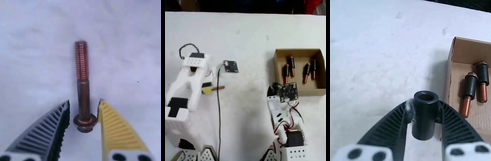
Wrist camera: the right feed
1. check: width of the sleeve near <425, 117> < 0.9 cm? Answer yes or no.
No
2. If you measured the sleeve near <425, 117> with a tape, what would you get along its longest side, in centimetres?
Lengthwise, the sleeve near <425, 117> comes in at around 4.1 cm.
